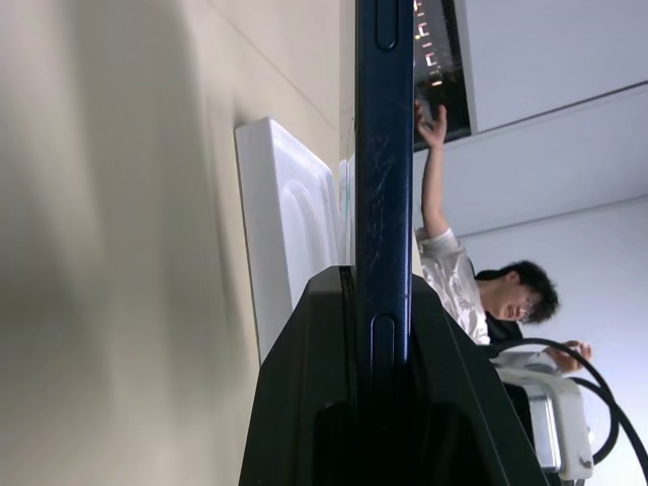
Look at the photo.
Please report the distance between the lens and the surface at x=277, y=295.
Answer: 21.0 cm
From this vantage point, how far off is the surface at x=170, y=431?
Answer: 13.7 cm
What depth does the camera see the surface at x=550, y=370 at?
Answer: 26.4 cm
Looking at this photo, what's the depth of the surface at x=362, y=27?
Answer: 6.4 cm
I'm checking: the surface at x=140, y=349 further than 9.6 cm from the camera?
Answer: yes
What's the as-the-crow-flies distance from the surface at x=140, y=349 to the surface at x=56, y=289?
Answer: 3.5 cm
